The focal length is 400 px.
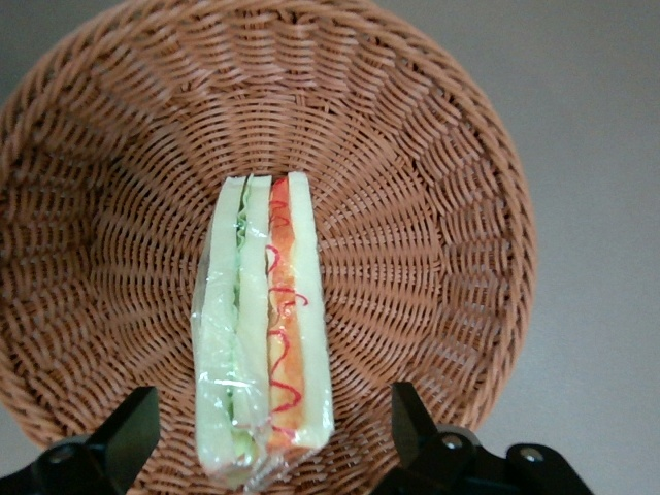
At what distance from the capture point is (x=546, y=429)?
0.29 meters

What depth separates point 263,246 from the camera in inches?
7.42

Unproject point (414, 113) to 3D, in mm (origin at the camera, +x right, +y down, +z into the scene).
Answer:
(46, -79, 226)

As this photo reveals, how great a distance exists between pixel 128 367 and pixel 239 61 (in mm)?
193

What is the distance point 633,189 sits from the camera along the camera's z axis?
0.28 metres

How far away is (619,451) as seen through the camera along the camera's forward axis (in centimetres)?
29.4

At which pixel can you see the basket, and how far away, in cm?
[433, 206], 25.3 cm

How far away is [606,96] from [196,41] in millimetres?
262

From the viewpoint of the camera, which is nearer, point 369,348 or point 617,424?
point 369,348

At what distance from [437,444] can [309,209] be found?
12.9 cm

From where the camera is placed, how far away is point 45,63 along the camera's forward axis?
0.604 feet

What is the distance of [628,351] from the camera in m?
0.29

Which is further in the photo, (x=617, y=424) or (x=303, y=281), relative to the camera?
(x=617, y=424)

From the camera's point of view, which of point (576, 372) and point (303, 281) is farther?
point (576, 372)

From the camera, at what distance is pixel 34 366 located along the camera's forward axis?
0.21 m

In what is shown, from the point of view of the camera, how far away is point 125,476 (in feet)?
0.38

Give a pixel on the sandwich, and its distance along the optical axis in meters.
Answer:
(264, 330), 0.166 meters

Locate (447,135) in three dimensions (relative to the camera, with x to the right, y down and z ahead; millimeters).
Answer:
(64, -66, 223)

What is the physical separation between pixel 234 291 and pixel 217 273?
0.041 ft
